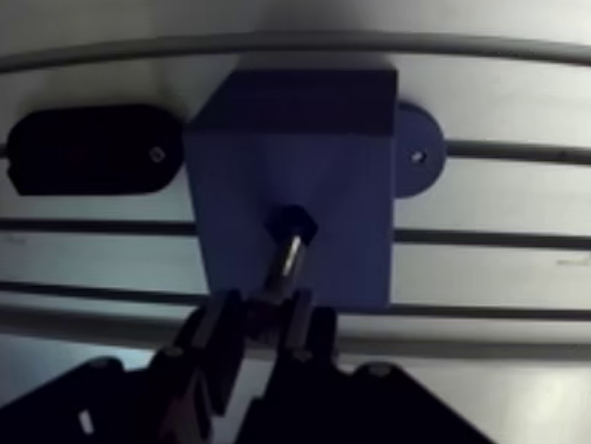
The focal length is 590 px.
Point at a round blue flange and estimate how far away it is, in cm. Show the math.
Position in the image: (418, 132)
Opposite edges: (420, 108), (420, 191)
Size in pixels = 191 − 108 = 83 px
Physical size ≈ 3.8 cm
Depth = focal length × physical size / size in pixels = 590 × 3.8 / 83 = 27.0 cm
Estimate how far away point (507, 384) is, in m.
0.348
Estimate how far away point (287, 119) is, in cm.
20.4
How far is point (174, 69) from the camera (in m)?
0.252
